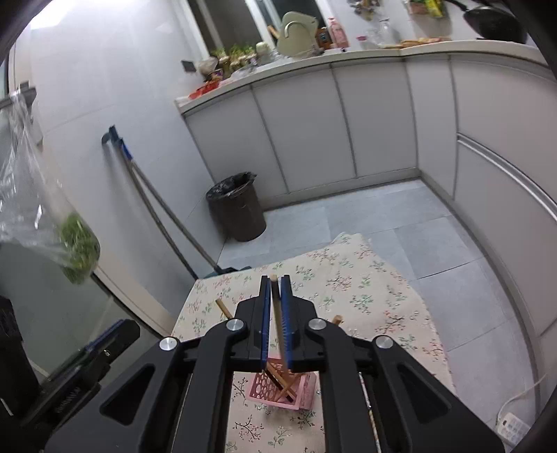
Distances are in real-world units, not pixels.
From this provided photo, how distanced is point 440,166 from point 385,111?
39.9cm

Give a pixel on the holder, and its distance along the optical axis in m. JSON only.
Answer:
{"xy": [285, 389], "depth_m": 0.260}

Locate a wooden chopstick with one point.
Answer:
[279,324]

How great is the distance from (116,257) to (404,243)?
1010 mm

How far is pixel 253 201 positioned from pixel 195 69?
1110 millimetres

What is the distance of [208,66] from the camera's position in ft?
3.916

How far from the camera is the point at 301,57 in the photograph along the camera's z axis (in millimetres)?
1071

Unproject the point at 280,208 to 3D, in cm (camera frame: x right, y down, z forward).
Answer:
(3.1, -13.5, 132.5)

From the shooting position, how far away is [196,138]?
106.8 cm

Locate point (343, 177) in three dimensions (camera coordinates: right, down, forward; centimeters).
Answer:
(39.2, -30.0, 116.1)

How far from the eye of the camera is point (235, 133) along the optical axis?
3.434ft

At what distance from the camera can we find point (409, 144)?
968mm

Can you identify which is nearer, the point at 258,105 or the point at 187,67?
the point at 258,105

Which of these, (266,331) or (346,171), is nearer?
(266,331)

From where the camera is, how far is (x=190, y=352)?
0.069 m

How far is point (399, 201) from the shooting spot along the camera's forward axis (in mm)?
1007

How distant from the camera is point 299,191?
48.81 inches

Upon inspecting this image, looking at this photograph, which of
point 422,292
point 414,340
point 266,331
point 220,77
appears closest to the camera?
point 266,331

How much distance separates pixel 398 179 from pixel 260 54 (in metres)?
1.310
